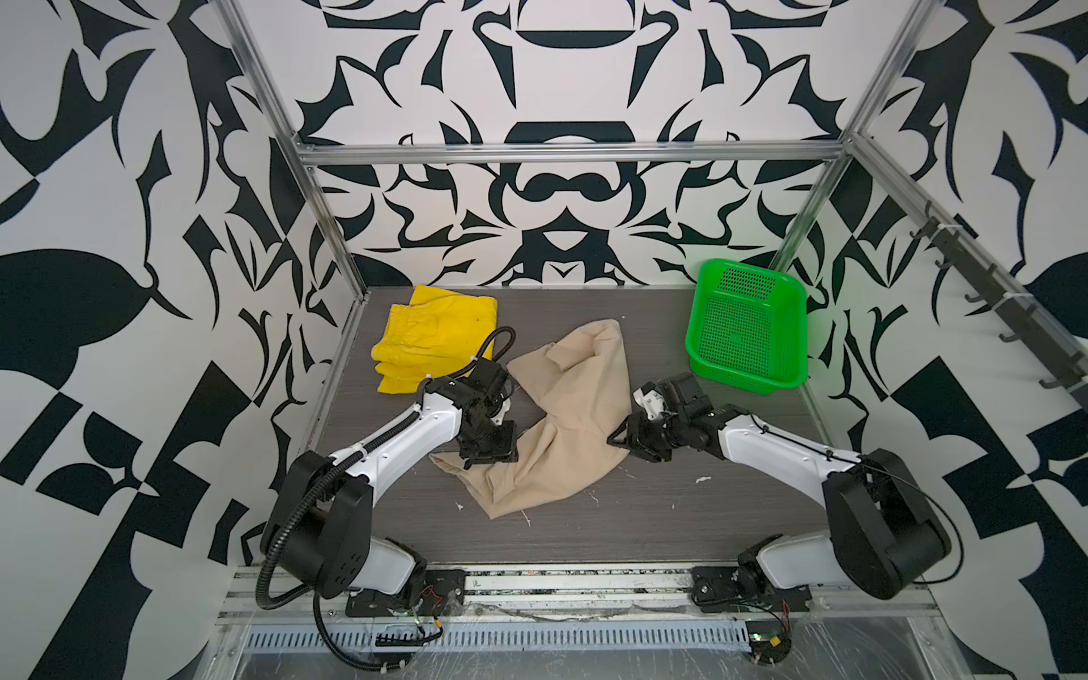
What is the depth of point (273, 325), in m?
0.902
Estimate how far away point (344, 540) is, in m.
0.429
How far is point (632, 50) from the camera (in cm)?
82.3
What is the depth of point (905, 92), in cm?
81.8
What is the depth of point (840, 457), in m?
0.495
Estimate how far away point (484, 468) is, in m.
0.819
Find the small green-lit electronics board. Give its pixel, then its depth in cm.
(770, 644), 71.4 cm
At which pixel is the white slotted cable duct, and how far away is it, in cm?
(599, 632), 72.1 cm
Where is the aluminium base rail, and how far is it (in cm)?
(432, 590), 75.0 cm
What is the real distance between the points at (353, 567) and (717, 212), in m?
1.080
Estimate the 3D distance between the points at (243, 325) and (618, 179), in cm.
86.1
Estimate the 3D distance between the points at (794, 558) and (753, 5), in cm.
91.6
